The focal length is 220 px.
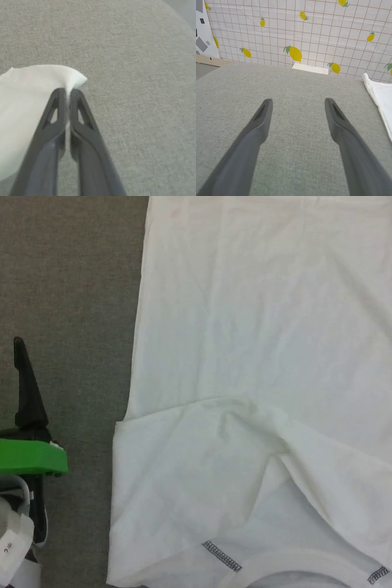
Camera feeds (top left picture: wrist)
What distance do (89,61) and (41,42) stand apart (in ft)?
0.176

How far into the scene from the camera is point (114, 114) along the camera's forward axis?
205 mm

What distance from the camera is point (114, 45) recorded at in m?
0.233

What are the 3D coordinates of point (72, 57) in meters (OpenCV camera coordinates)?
(-0.025, -0.040, 0.221)

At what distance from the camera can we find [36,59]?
0.207 metres

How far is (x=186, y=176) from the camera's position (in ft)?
0.640

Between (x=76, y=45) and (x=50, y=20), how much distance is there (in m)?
0.041

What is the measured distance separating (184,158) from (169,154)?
0.043 feet

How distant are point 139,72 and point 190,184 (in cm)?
10.4

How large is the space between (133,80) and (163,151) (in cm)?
7.0

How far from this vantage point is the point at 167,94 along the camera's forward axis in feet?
0.737

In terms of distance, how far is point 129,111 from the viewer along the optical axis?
0.690 ft

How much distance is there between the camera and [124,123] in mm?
203

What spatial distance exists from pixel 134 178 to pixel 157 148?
3.4 centimetres

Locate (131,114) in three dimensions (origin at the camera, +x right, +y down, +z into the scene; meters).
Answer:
(0.029, 0.014, 0.209)

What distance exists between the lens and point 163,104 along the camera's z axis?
0.220 meters

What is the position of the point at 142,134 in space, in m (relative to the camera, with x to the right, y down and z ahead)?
(0.037, 0.031, 0.202)

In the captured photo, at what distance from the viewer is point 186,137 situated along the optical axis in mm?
210
